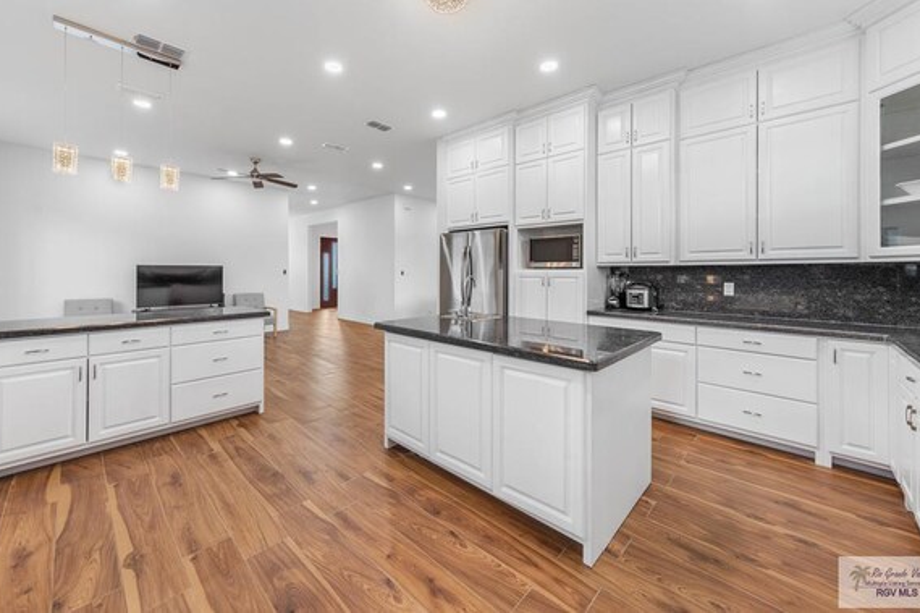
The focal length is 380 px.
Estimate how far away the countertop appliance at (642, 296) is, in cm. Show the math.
Edges: (623, 296), (658, 296)
True size ≈ 30.6 cm
Apparent size = 658 - 623 = 35 px
Depth = focal length * true size / apparent size = 380 * 30.6 / 35 = 332.2 cm
